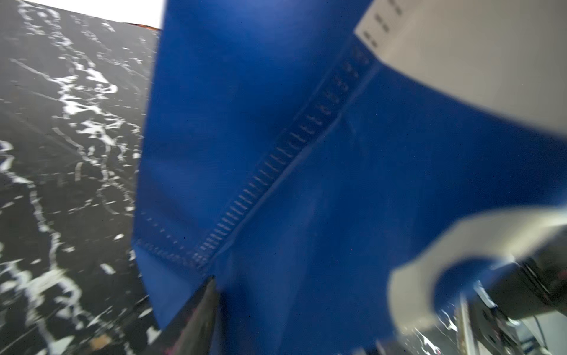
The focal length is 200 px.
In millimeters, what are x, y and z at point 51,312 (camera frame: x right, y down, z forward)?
(-128, 74, 112)

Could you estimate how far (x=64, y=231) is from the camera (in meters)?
0.138

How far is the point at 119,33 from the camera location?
1.102 feet

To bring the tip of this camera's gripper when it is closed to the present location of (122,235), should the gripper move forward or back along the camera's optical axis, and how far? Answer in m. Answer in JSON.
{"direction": "forward", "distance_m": 0.057}

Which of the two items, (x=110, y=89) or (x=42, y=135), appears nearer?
(x=42, y=135)

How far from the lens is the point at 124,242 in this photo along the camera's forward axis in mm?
150

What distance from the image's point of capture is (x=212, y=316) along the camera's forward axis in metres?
0.087

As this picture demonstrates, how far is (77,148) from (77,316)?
0.441ft

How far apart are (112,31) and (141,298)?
40.4cm

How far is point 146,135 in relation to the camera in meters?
0.079

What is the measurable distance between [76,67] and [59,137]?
0.122 metres

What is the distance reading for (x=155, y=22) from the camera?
425 millimetres

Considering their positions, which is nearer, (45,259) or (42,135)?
(45,259)

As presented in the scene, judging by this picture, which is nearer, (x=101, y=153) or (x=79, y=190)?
(x=79, y=190)

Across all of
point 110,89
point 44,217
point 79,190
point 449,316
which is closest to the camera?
point 44,217

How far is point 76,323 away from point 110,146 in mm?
142

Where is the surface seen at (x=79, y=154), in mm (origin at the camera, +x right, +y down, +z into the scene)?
(-176, -15, 176)

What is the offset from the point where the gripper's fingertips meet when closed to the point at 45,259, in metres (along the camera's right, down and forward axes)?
(-0.147, 0.000, 0.029)

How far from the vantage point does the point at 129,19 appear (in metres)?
0.393

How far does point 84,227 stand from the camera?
144mm

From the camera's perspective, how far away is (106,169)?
179 mm

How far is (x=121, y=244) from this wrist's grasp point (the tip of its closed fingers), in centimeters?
12.8

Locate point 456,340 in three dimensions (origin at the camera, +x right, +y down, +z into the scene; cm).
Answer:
(22.1, 19.3, 24.4)

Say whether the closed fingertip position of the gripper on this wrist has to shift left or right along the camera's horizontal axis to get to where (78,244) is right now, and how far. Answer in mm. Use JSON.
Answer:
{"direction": "left", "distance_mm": 138}

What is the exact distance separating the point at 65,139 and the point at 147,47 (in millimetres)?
251

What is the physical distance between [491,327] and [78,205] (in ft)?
1.688

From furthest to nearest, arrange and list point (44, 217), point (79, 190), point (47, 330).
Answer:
point (79, 190)
point (44, 217)
point (47, 330)
